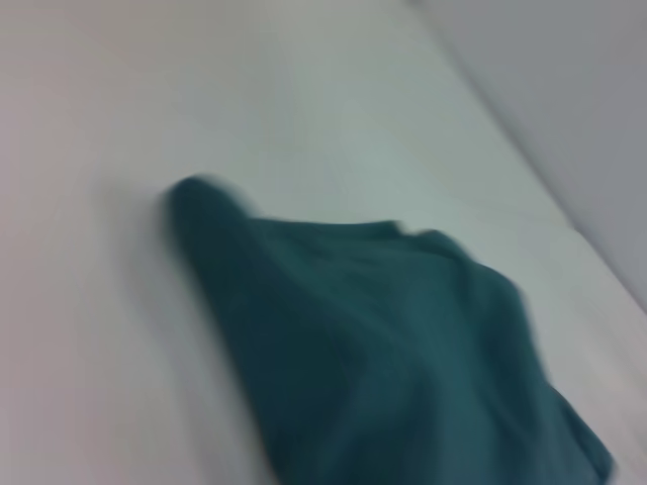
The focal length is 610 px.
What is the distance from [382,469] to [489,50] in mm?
961

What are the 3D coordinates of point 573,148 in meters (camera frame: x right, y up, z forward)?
(0.395, 0.152, 0.957)

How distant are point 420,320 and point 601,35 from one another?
0.77m

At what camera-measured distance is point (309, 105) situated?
1.919 ft

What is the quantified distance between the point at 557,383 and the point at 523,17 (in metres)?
0.72

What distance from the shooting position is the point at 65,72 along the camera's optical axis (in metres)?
0.38

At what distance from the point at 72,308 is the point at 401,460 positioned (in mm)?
158

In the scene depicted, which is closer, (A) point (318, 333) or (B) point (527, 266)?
(A) point (318, 333)

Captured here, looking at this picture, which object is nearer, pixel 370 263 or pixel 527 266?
pixel 370 263

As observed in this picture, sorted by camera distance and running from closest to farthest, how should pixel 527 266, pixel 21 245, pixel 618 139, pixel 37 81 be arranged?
pixel 21 245 → pixel 37 81 → pixel 527 266 → pixel 618 139

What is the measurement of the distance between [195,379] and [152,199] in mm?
115

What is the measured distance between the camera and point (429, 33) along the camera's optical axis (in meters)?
1.13

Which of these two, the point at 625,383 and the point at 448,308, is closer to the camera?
the point at 448,308

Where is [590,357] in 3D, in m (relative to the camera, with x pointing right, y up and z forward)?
(0.275, -0.111, 0.624)

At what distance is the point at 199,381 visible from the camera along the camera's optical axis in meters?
0.29

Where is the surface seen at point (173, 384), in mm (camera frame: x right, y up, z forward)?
(-66, -63, 283)

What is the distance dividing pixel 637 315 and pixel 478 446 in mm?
631

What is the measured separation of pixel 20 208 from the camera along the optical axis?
29.2 centimetres

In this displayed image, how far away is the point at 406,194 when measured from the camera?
59.9cm

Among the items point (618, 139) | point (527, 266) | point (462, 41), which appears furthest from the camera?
point (462, 41)

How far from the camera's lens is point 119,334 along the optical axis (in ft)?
0.93

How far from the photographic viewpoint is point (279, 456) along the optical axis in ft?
0.93

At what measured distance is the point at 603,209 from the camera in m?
0.92
